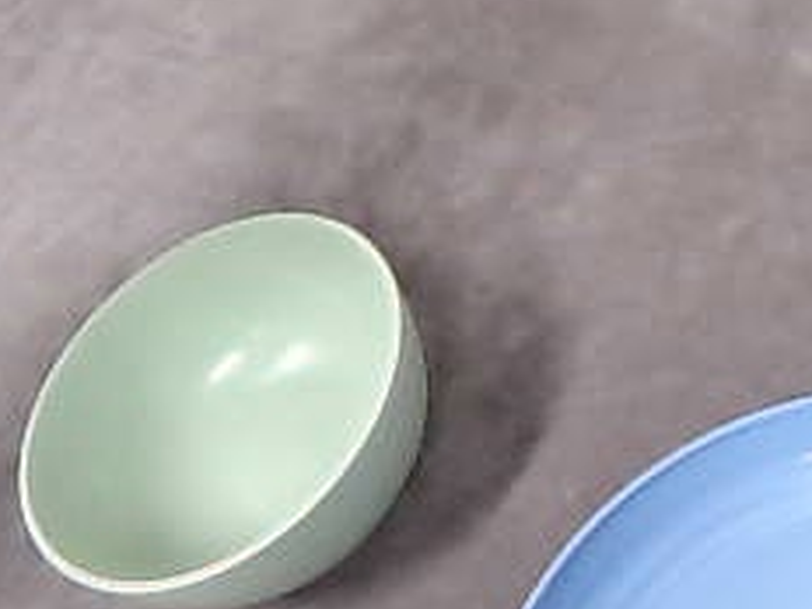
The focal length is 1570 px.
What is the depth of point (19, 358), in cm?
61.2
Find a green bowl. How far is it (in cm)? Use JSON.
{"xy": [225, 428], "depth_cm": 54.6}
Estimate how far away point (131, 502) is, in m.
0.527
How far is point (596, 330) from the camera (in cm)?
50.3
